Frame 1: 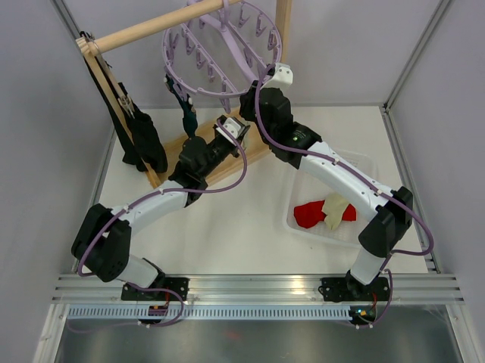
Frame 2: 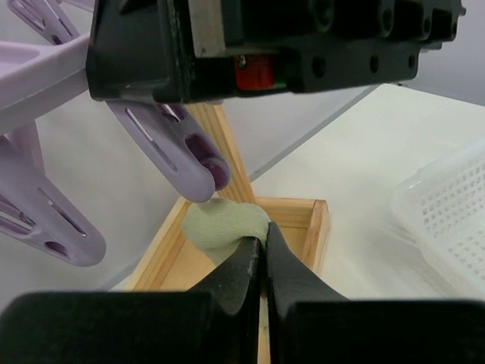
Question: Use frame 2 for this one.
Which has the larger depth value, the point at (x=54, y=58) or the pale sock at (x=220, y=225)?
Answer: pale sock at (x=220, y=225)

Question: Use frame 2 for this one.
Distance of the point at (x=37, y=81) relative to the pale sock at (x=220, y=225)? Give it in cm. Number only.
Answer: 7.9

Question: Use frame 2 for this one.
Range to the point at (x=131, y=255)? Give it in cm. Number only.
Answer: 58.6

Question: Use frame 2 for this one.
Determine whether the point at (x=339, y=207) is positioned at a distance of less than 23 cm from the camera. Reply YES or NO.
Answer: NO

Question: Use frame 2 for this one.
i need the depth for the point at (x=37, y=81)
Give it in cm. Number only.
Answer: 11.6

